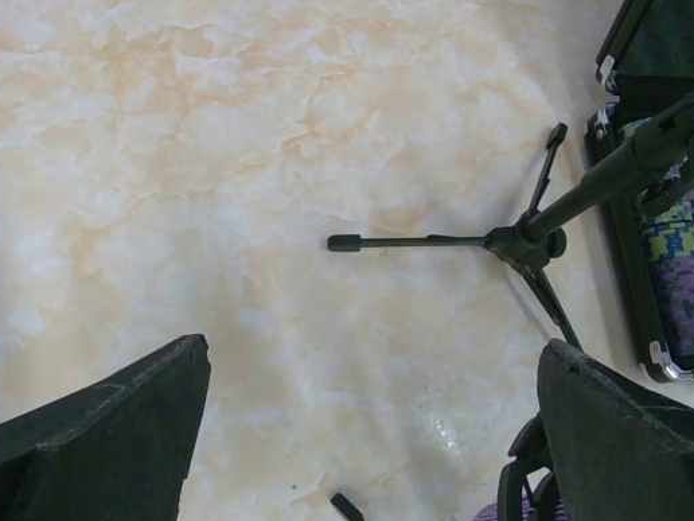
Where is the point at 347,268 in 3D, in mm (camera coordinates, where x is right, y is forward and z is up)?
(1, 386, -6)

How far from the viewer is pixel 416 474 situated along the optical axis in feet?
1.151

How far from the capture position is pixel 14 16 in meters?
0.399

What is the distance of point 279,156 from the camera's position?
1.322 feet

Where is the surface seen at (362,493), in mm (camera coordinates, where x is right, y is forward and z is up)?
(9, 341, -139)

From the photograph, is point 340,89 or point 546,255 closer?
point 546,255

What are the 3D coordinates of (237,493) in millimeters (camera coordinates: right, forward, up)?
(-62, 328, -133)

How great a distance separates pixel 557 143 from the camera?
0.440 metres

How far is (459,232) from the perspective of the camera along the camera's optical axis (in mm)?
412

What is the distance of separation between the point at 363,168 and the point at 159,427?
316 mm

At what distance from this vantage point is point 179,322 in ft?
1.161

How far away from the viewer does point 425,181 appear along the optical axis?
42.0 centimetres

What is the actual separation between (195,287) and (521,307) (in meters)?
0.219

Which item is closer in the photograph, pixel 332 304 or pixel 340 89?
pixel 332 304

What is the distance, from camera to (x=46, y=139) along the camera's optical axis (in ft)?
1.231

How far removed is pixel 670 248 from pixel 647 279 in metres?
0.027

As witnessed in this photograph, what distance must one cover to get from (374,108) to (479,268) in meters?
0.141

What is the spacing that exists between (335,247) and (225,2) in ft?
0.679

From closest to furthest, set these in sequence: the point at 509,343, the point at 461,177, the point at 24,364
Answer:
the point at 24,364, the point at 509,343, the point at 461,177

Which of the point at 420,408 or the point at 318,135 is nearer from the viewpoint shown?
the point at 420,408

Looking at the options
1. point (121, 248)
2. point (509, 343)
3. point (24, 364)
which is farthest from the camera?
point (509, 343)

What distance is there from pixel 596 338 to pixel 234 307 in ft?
0.827

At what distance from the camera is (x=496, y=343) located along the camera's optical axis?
0.389 metres
